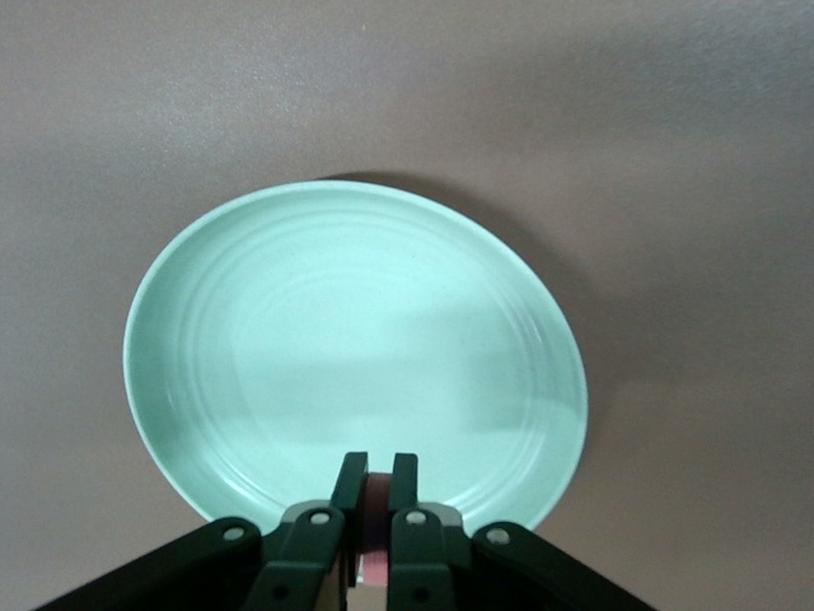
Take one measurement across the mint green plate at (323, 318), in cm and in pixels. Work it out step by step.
True span: about 18.8 cm
Edge pixels: (123, 354), (579, 357)
Span in the image = sqrt((579 - 123)^2 + (357 - 354)^2) = 456 px
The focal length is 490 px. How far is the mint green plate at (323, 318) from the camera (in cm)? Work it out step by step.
Depth = focal length * true span / span in the image = 490 * 18.8 / 456 = 20.2 cm
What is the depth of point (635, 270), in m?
0.20
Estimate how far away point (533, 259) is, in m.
0.20
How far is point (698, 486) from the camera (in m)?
0.24
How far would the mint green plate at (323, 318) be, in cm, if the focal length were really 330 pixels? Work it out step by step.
Depth = focal length * true span / span in the image = 330 * 18.8 / 456 = 13.6 cm
